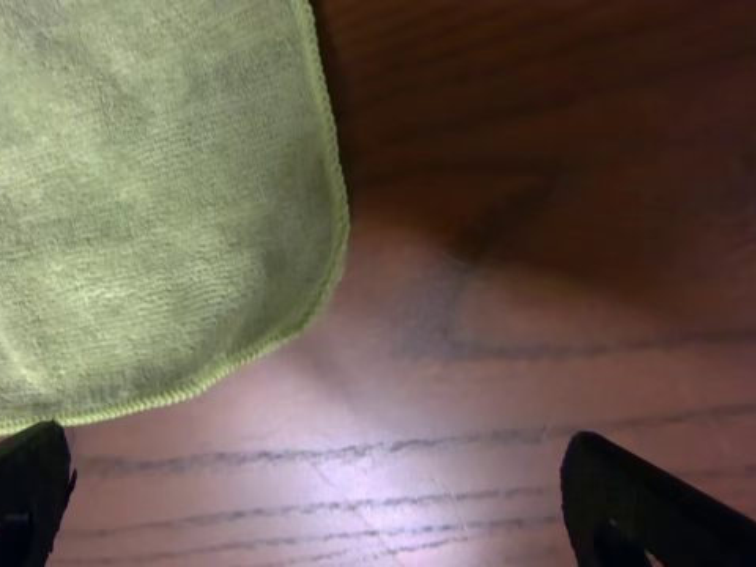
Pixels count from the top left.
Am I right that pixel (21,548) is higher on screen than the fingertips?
No.
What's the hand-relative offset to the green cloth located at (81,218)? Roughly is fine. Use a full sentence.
Your fingertips get to the green cloth if you move the hand 8cm to the left, 2cm up and 9cm forward.
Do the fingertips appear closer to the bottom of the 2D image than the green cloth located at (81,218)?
Yes.
